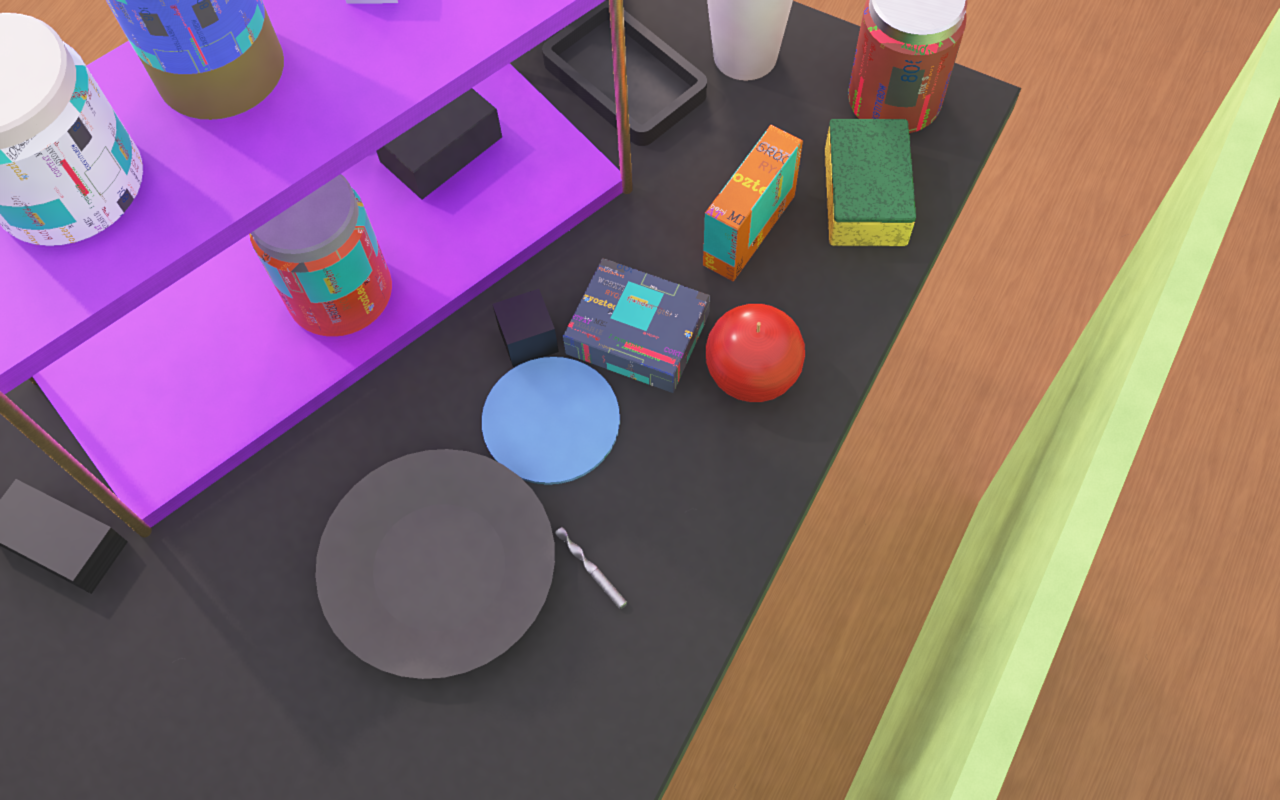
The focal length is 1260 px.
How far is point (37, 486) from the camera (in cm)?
88.1
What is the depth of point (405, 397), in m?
0.903
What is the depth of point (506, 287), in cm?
94.1
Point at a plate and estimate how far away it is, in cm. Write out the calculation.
Position in the image: (435, 563)
Edge pixels: (316, 564), (553, 564)
Apparent span = 553 - 316 = 237 px
Physical span: about 15.6 cm
Depth = focal length * physical span / apparent span = 1260 * 15.6 / 237 = 82.9 cm
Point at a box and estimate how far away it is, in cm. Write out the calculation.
Position in the image: (751, 202)
Edge pixels: (705, 266), (796, 138)
Apparent span = sqrt((796 - 705)^2 + (266 - 138)^2) = 157 px
Physical span: about 11.2 cm
Depth = focal length * physical span / apparent span = 1260 * 11.2 / 157 = 89.9 cm
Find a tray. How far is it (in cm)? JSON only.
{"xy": [649, 69], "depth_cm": 102.2}
